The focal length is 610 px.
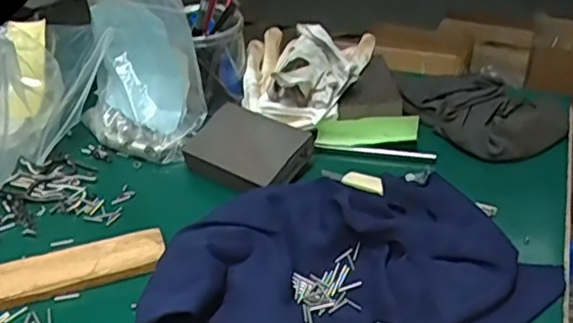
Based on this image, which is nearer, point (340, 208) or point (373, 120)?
point (340, 208)

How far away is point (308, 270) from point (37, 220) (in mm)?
236

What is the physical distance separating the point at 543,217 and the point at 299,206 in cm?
19.3

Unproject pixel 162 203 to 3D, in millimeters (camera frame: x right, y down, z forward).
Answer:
(-107, 37, 525)

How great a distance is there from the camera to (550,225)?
18.75 inches

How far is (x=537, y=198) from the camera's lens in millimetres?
489

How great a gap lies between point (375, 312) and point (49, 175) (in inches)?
12.81

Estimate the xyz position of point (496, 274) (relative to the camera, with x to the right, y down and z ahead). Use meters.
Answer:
(0.144, 0.078, 0.415)

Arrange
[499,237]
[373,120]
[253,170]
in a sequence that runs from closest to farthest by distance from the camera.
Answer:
[499,237] → [253,170] → [373,120]

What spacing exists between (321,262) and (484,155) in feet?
0.659

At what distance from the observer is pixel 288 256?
0.437m

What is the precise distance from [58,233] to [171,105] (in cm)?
16.0

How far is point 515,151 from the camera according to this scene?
547 millimetres

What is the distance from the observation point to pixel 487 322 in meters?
0.398

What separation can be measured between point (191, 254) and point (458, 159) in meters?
0.284

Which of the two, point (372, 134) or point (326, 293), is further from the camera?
point (372, 134)

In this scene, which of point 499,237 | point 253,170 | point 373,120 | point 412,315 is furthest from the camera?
point 373,120

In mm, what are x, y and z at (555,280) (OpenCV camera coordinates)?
(191, 84, 431)

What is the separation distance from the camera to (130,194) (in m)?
0.530

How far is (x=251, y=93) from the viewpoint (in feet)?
2.002

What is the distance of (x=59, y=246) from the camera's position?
0.482 m

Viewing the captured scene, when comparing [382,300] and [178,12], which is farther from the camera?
[178,12]

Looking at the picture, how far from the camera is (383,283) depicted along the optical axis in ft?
1.346
